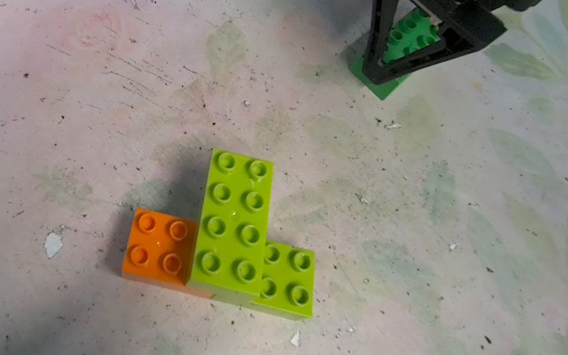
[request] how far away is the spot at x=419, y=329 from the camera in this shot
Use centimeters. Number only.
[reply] 23.6
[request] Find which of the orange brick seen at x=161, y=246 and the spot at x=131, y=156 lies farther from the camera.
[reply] spot at x=131, y=156
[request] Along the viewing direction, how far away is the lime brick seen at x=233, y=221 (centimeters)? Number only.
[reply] 17.9
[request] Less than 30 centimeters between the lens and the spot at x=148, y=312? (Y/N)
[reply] Y
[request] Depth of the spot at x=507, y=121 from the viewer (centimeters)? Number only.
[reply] 31.6
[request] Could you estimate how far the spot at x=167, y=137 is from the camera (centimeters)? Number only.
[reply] 22.2
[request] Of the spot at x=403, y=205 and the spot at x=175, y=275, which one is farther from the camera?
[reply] spot at x=403, y=205
